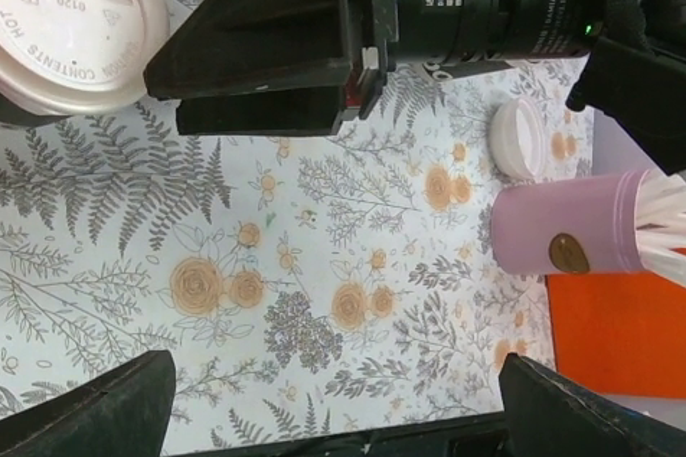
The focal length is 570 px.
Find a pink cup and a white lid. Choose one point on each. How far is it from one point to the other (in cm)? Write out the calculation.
Pink cup: pixel (574, 225), depth ≈ 57.2 cm
White lid: pixel (519, 129), depth ≈ 61.1 cm
Difference in the image plane ≈ 11.8 cm
Depth difference = 61.1 − 57.2 = 3.9 cm
Distance = √(difference in the image plane² + depth difference²) = √(11.8² + 3.9²) = 12.4 cm
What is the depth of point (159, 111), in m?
0.36
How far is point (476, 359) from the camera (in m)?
0.62
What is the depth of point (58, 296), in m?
0.32
